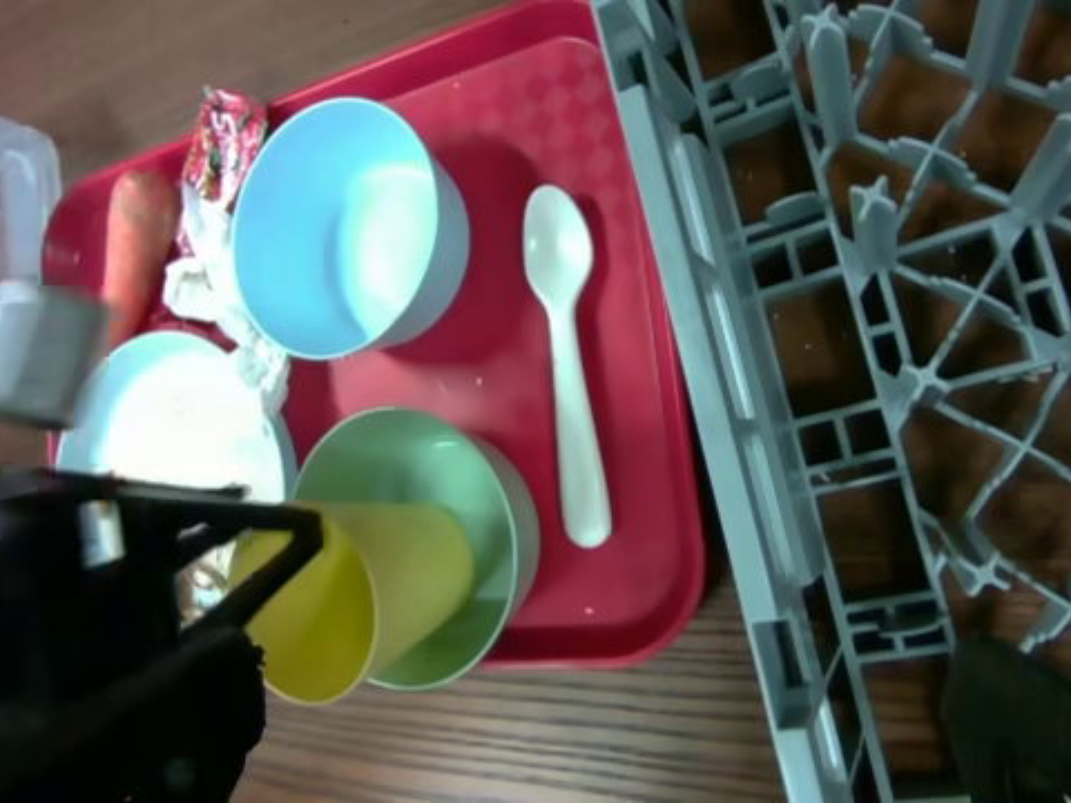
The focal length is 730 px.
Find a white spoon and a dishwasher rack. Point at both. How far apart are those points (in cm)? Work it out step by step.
White spoon: pixel (567, 380), depth ≈ 31.5 cm
Dishwasher rack: pixel (967, 335), depth ≈ 26.0 cm
Gap across the image ≈ 14.7 cm
Depth gap = 31.5 - 26.0 = 5.5 cm
Straight-line distance = √(gap across the image² + depth gap²) = √(14.7² + 5.5²) = 15.7 cm
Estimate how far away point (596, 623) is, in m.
0.317
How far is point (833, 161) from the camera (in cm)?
27.7
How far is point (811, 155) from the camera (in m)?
0.276
